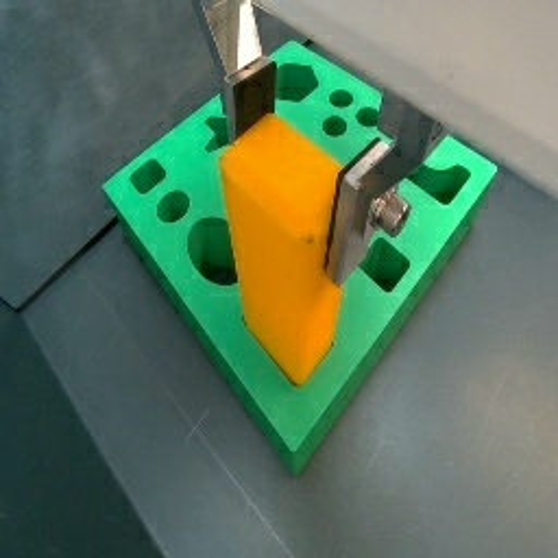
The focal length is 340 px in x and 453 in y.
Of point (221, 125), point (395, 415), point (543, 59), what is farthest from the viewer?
point (221, 125)

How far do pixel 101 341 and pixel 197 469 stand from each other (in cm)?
11.9

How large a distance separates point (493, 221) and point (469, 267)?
0.162 feet

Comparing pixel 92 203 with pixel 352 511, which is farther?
pixel 92 203

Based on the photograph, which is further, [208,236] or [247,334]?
[208,236]

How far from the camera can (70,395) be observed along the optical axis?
260 mm

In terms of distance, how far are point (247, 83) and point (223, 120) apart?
201 millimetres

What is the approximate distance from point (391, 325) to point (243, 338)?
97 mm

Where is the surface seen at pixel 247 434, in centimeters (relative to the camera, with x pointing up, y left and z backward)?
(-8.1, 1.8, -23.9)

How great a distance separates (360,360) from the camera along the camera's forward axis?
20.3cm

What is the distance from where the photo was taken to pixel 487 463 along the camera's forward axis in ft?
0.717

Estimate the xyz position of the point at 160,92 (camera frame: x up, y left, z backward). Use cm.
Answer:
(14.8, 11.8, -35.5)

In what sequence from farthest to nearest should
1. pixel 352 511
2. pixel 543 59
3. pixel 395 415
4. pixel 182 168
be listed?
pixel 182 168
pixel 395 415
pixel 352 511
pixel 543 59

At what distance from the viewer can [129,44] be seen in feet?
1.112

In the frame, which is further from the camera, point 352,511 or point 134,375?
point 134,375

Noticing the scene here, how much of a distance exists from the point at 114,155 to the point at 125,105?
4.0cm

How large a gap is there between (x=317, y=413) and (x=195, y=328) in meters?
0.108

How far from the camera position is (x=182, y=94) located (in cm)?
36.8

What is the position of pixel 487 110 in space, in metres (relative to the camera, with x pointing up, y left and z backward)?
(0.023, -0.039, -0.061)

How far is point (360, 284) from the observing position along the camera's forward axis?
0.741 feet

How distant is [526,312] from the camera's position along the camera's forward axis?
0.860 feet

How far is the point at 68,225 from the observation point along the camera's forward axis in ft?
1.036

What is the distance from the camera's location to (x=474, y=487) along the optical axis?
21.3 centimetres
